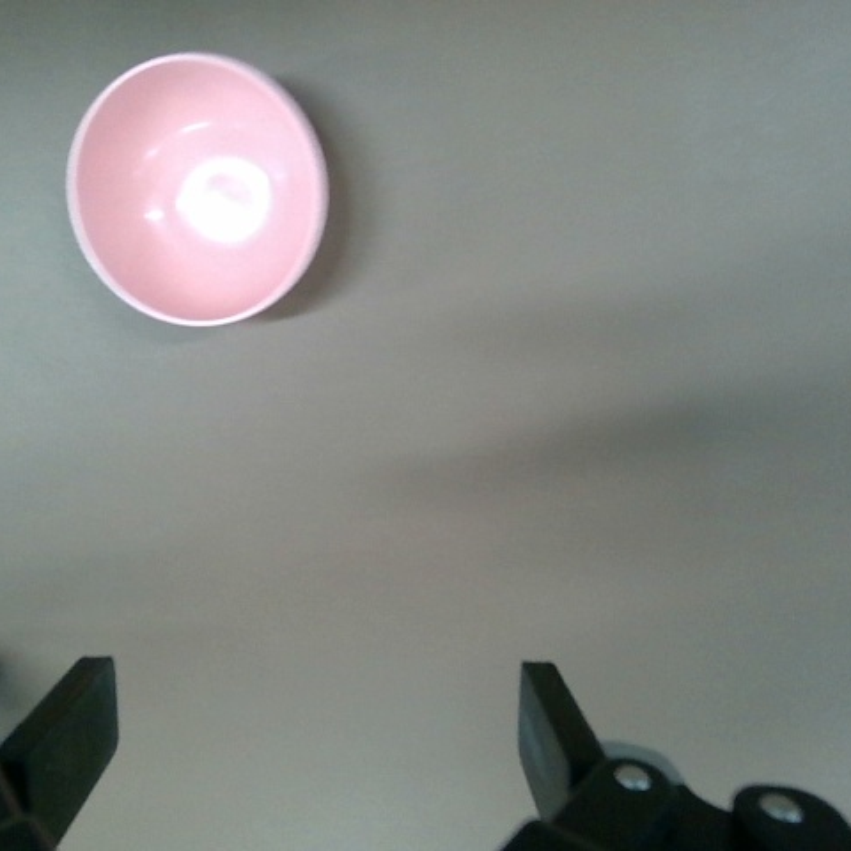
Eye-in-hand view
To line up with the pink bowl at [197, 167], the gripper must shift left.
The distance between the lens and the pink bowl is three hundred ninety millimetres.
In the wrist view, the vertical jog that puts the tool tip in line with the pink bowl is one hundred eighty-one millimetres up.
